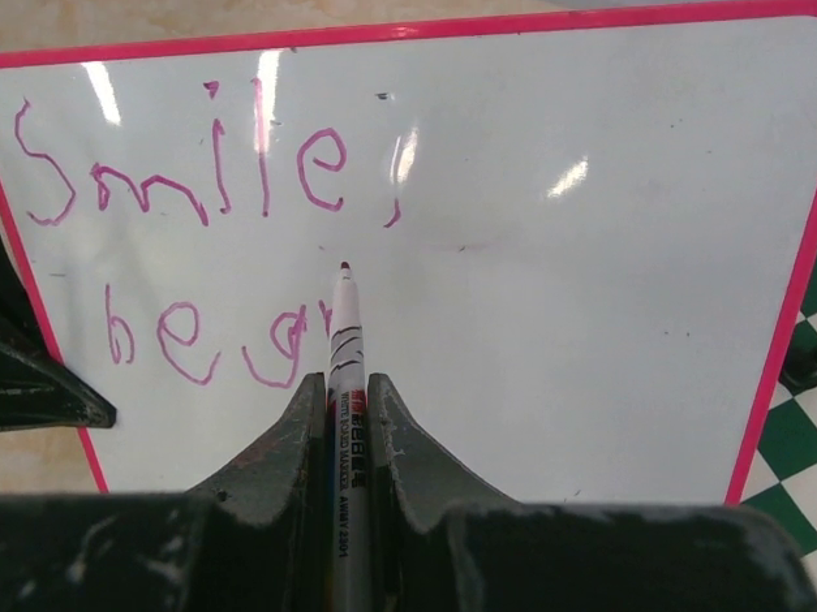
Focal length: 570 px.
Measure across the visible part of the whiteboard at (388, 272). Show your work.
Real size ≈ 35.0 cm
Edges: (32, 295), (815, 246)
Size in the image = √((815 - 32)² + (295 - 246)²) = 785 px
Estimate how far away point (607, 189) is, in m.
0.206
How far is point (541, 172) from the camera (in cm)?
20.8
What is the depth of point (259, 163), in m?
0.231
